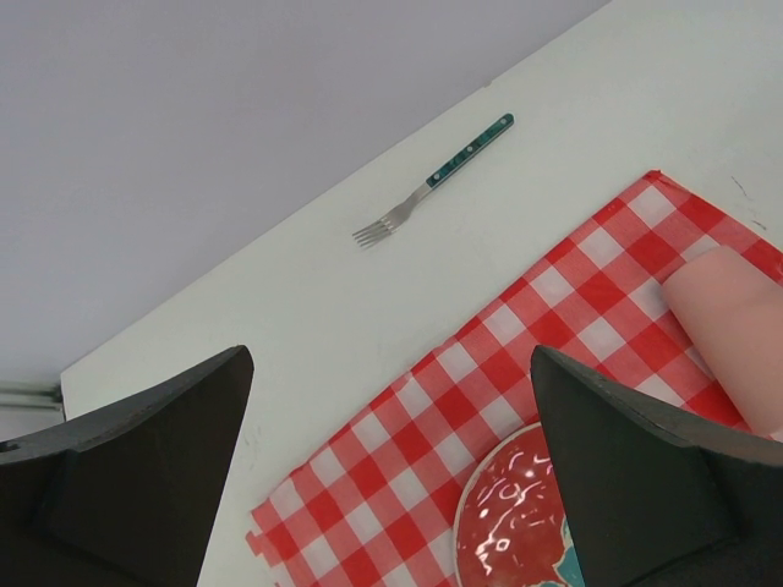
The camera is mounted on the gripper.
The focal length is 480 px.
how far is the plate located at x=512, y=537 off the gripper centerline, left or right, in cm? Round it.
Looks like 10 centimeters to the right.
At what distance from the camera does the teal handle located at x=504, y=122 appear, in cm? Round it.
52 centimeters from the camera.
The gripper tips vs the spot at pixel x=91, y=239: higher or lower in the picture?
In the picture, the gripper tips appear lower than the spot at pixel x=91, y=239.
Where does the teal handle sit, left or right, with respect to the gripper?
From what I can see, right.
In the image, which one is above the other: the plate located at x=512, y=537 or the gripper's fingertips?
The gripper's fingertips appear above the plate located at x=512, y=537 in the image.
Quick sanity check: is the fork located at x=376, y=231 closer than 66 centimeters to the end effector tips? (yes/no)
Yes.
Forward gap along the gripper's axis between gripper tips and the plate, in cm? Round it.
Looks like 2 centimeters.
